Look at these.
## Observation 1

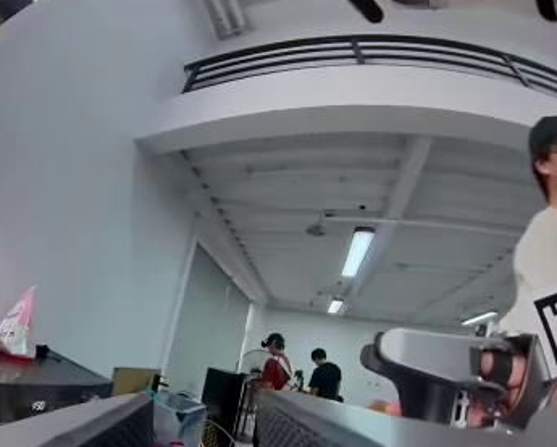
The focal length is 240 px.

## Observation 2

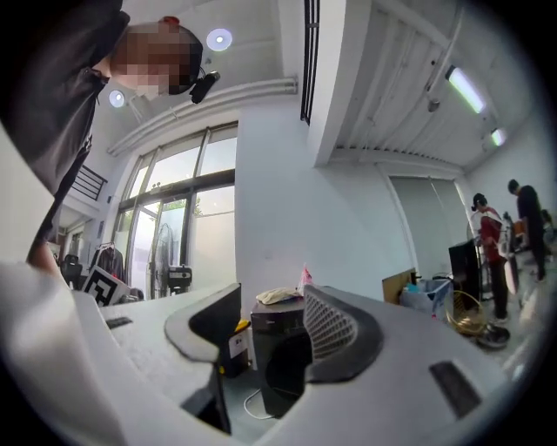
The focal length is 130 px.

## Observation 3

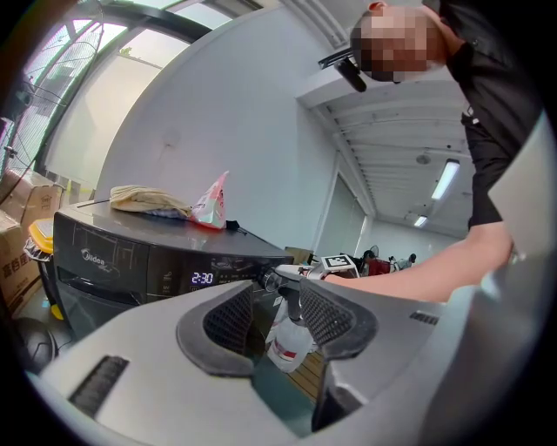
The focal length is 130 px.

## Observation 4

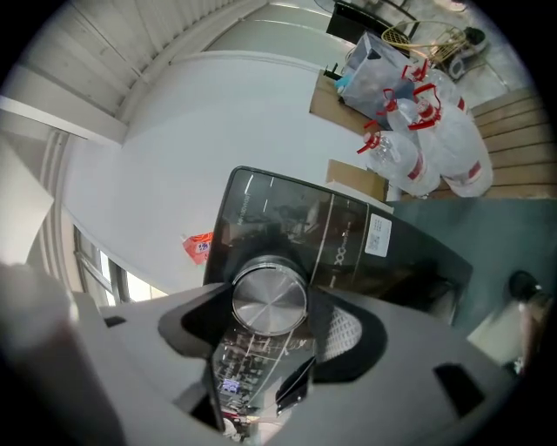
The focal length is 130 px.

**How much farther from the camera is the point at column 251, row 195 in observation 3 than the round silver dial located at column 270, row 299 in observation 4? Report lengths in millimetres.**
1014 mm

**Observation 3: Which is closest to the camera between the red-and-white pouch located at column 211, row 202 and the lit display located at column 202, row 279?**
the lit display

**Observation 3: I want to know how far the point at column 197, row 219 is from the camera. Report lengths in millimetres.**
about 406 mm

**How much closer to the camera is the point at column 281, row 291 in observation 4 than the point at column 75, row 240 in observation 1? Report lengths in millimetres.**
994 mm

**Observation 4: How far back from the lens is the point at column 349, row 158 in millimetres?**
about 855 mm

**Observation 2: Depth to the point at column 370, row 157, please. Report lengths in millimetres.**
about 1665 mm

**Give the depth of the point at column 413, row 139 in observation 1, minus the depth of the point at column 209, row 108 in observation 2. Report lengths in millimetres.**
-695 mm

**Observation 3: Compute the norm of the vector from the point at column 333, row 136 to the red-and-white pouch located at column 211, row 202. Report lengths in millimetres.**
about 1986 mm

